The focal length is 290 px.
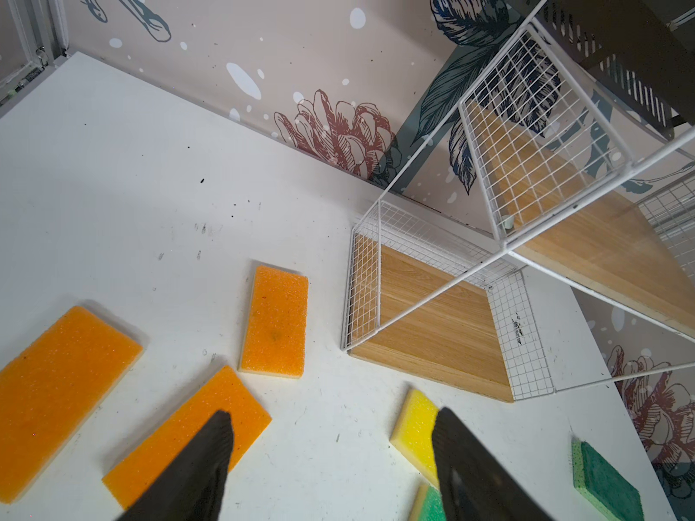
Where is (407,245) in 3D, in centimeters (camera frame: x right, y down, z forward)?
(10.9, -2.8, 55.3)

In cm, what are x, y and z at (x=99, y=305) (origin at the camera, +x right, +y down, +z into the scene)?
(-24.3, 4.0, 27.3)

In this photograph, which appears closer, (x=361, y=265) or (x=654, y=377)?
(x=361, y=265)

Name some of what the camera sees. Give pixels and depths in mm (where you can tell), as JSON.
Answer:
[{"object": "yellow foam sponge", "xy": [414, 429], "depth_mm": 360}, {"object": "orange foam sponge", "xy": [186, 433]}]

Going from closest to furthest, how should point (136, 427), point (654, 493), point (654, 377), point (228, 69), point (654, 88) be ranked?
point (136, 427) → point (654, 88) → point (228, 69) → point (654, 493) → point (654, 377)

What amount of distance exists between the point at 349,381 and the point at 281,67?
0.453 metres

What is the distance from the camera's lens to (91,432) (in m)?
0.233

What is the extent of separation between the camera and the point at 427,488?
34.0cm

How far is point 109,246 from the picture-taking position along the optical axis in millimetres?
301

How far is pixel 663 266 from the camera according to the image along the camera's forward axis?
0.329 metres

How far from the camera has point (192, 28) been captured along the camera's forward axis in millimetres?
412

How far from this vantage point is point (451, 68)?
47.6 centimetres

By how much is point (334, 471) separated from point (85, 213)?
1.226 feet

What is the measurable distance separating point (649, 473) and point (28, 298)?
3.168ft

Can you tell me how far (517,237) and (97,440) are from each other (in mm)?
357

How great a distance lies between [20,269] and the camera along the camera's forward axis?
0.254 meters

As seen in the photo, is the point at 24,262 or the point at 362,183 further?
the point at 362,183

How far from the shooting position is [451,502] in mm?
85
